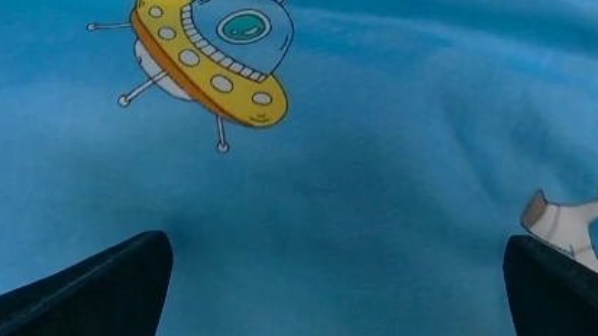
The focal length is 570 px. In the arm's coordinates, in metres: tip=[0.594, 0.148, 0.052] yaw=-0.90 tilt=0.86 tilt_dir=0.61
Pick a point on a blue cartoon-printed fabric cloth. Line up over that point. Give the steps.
Blue cartoon-printed fabric cloth: pixel (342, 55)
Going straight down, the gripper lands at: (335, 240)
Offset right in the picture ≈ 0.001 m
Offset up in the picture ≈ 0.051 m
Picture right, in the arm's axes = (cos(yaw), sin(yaw)) = (cos(-0.90), sin(-0.90)) = (0.622, -0.783)
Picture up, in the arm's axes = (-sin(yaw), cos(yaw)) = (0.783, 0.622)
Move = offset right * picture right + offset up * picture up = 0.001 * (0.622, -0.783) + 0.051 * (0.783, 0.622) = (0.041, 0.031) m
New position = tip + move = (0.594, 0.148) + (0.041, 0.031) = (0.635, 0.179) m
Length of the move = sqrt(0.041^2 + 0.031^2) = 0.051 m
Lined up before the move (within 0.02 m)? 0.051 >= 0.02, so no
